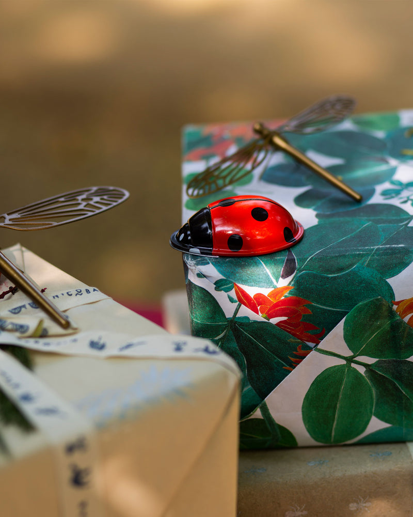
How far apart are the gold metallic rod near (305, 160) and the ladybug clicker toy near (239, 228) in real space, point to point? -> around 0.080 m
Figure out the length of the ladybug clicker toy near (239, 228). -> around 0.046 m
